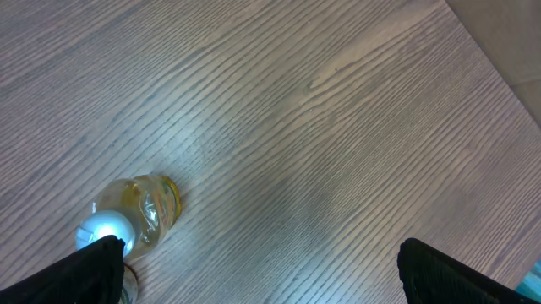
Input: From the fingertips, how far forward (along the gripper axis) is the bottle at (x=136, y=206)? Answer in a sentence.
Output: The bottle at (x=136, y=206) is 3.3 inches ahead.
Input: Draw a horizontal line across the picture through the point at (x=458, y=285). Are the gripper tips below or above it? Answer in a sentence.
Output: In the picture, the gripper tips are above the point at (x=458, y=285).
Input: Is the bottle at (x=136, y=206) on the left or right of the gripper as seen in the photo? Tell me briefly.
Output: Left, as far as I can tell.
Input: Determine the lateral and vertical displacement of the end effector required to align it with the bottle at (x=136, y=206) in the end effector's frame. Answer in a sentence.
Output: The gripper should go 3.6 inches left and 1.7 inches down.
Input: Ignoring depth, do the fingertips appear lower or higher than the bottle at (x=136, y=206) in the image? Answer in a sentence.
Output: The fingertips are lower in the image.
